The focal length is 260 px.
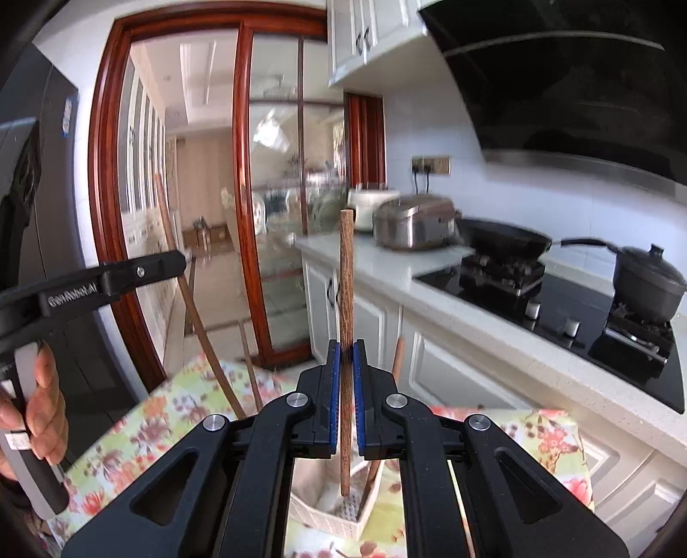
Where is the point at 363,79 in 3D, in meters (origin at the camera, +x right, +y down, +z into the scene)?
(0.087, -1.022, 1.039)

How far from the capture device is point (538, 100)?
0.47 m

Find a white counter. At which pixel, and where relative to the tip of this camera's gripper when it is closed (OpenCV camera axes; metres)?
(387, 262), offset (0.138, -0.108, 0.753)

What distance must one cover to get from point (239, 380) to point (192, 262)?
420.0 cm

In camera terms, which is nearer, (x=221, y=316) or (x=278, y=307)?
(x=278, y=307)

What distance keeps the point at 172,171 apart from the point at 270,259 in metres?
4.29

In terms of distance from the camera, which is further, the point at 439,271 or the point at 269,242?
the point at 269,242

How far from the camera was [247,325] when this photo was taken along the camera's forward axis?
6.912 feet

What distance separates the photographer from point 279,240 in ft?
4.74

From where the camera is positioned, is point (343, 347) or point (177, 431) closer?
point (343, 347)

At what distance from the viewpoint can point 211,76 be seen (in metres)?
2.31

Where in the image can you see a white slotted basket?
(322,520)

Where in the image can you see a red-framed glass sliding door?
[275, 215]

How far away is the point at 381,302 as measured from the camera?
805 mm

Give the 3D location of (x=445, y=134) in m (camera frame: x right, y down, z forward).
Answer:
(0.471, -0.703, 1.045)

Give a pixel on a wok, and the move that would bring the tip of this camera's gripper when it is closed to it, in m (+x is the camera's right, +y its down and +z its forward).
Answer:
[503, 236], offset (0.380, -0.150, 0.426)

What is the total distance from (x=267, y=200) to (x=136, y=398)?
4.570ft

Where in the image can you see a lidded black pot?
(649, 279)

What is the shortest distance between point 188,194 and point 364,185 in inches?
193.98

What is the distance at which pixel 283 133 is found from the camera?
4.139 ft

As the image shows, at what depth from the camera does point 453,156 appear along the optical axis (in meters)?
1.05

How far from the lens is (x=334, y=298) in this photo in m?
1.08
